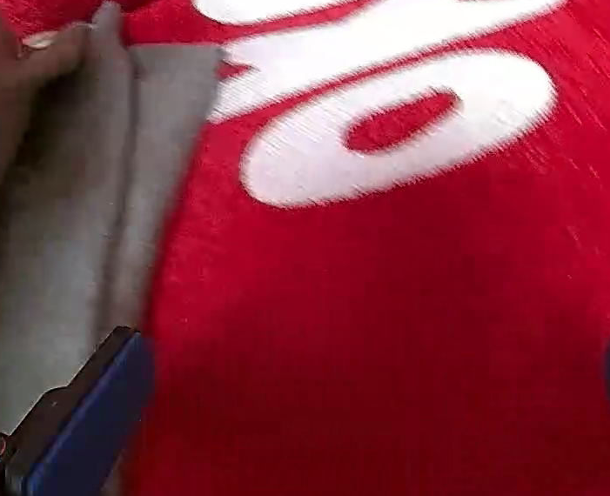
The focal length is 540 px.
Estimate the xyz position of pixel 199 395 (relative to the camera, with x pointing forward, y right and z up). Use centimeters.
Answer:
(15.8, -3.3, -4.5)

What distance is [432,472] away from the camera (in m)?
0.13

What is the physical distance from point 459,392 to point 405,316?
28 mm

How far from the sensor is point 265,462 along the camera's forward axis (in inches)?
5.57

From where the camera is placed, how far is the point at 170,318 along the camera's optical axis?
0.579 feet

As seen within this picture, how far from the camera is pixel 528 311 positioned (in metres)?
0.14

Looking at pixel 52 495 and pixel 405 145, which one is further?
pixel 405 145

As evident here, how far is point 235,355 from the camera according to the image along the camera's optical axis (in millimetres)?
162

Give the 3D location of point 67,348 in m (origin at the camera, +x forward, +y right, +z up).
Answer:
(0.155, -0.075, -0.033)

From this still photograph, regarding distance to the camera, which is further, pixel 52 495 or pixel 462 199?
pixel 462 199

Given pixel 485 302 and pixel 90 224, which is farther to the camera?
pixel 90 224

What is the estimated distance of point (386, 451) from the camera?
135mm

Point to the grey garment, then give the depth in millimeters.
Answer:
(61, 213), 178 millimeters

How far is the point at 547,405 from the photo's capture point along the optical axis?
5.07 inches

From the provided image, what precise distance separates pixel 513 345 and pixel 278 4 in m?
0.21

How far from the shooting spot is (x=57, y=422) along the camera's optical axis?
0.278 ft

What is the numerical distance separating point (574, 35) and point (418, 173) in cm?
10.6

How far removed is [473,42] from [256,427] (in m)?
0.18
